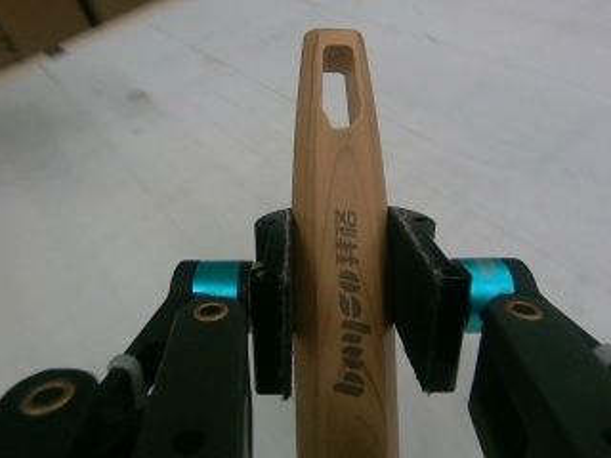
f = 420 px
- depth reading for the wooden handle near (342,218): 9 centimeters
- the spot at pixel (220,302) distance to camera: 7 centimeters
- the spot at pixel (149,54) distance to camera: 44 centimeters
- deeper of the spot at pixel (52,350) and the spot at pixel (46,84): the spot at pixel (46,84)
